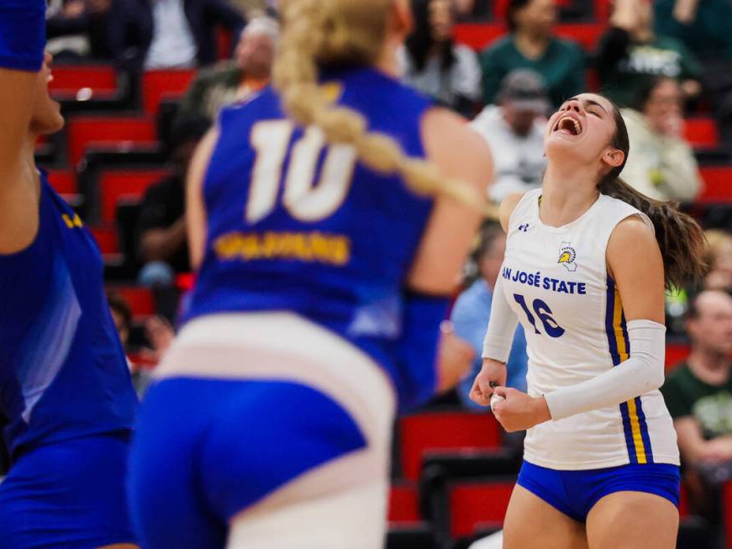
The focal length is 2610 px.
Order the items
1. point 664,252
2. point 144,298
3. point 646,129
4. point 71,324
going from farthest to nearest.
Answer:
point 646,129, point 144,298, point 664,252, point 71,324

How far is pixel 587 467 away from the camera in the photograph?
6.85 meters

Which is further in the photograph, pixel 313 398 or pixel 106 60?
pixel 106 60

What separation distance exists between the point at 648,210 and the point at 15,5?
2.45 meters

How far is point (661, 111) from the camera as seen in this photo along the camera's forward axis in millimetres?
16153

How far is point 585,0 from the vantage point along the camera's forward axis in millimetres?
20907

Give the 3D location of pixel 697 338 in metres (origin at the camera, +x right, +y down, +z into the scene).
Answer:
(1.60, 0.31, 12.62)

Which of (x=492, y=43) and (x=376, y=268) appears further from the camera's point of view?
(x=492, y=43)

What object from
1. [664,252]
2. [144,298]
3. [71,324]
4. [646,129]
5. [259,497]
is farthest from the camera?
[646,129]

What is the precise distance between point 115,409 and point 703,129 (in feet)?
44.0

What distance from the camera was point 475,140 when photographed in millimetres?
4182

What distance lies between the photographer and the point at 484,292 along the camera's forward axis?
12.4m

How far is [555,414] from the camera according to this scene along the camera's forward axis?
623 cm

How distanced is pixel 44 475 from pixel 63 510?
0.09 meters

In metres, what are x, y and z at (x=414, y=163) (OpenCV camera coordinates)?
(0.08, -0.17, 4.04)

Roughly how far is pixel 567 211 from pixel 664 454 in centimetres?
71

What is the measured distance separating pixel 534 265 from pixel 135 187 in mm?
8251

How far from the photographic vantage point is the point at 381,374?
4079mm

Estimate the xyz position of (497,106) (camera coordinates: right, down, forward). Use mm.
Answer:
(812, -1041, 16175)

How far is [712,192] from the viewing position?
1717 centimetres

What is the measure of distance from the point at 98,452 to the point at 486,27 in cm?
1397

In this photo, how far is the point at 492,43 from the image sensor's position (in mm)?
18299

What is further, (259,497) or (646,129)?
(646,129)
